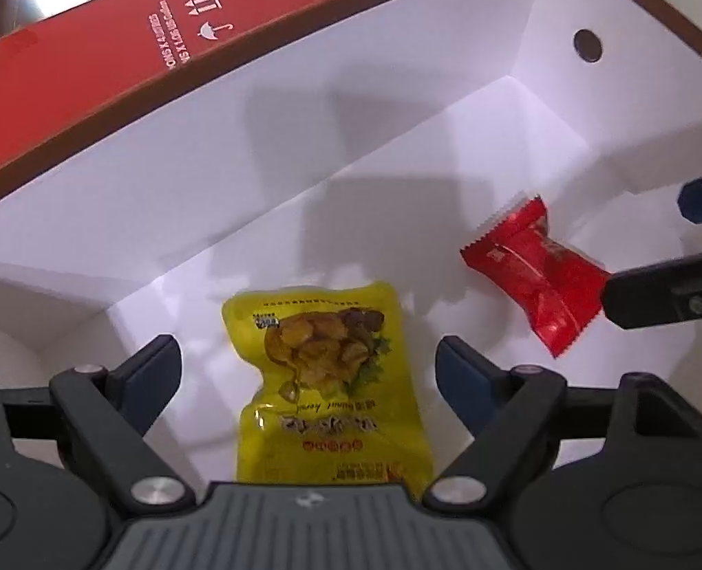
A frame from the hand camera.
<question>Tell me the distance between the white-lined box at column 250, row 166 and point column 480, row 153. Reply in plain English.</question>
<answer>13.5 cm or so.</answer>
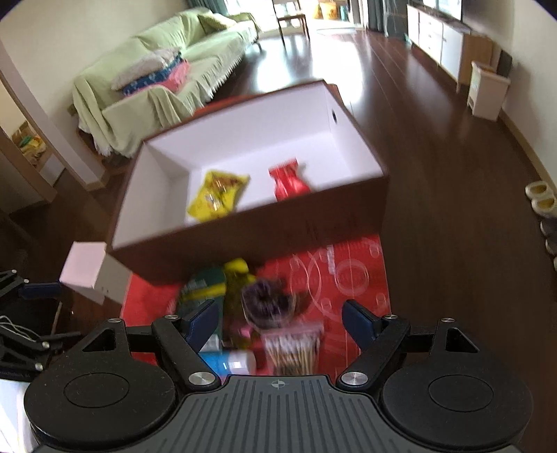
<question>Tell me the distance between the small pink-white box at column 87, row 268 and the red packet at column 288, row 181. Reply in plain English.</question>
<answer>98.2 cm or so.</answer>
